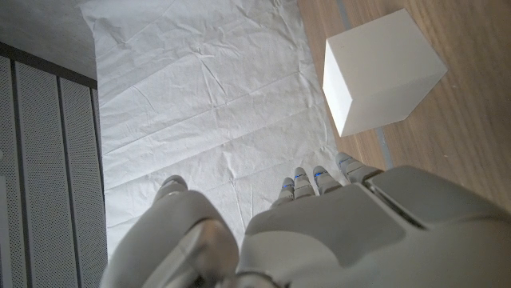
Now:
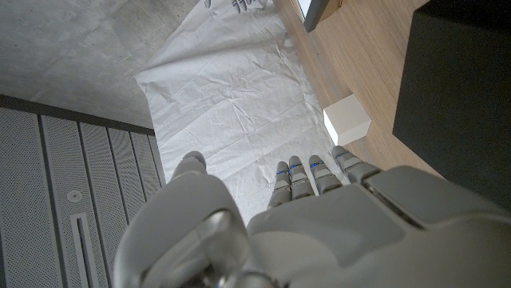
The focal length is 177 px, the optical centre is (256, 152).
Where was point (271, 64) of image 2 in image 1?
[260, 13]
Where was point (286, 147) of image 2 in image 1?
[264, 133]
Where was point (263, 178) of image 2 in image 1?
[227, 170]
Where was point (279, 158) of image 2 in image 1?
[253, 147]
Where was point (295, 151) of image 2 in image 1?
[276, 140]
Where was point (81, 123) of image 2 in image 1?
[16, 62]
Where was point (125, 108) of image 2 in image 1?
[84, 56]
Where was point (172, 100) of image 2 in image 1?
[125, 46]
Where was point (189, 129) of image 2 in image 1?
[141, 88]
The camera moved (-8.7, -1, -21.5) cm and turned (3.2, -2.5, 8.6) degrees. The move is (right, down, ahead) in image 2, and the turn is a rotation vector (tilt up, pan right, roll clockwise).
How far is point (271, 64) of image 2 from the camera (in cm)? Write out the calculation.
In image 1: (260, 13)
Lens distortion: small, but non-square pixels can throw off triangulation
Depth by eye ~ 80.7 cm
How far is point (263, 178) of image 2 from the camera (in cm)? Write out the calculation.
In image 1: (227, 170)
Lens distortion: small
Without the rotation = (227, 170) rotated by (-3.2, 2.5, -8.6) degrees = (238, 183)
Parallax in x = 238 - 263 = -25 px
Pixels from centre = 238 - 256 = -18 px
Depth = (focal length * move right - pixels from centre * move ahead) / parallax = (177 * (-8.7) - (-18) * (-21.5)) / (-25) = (-1539.9 - 387) / (-25) = -1926.9 / (-25) = 77.1 cm
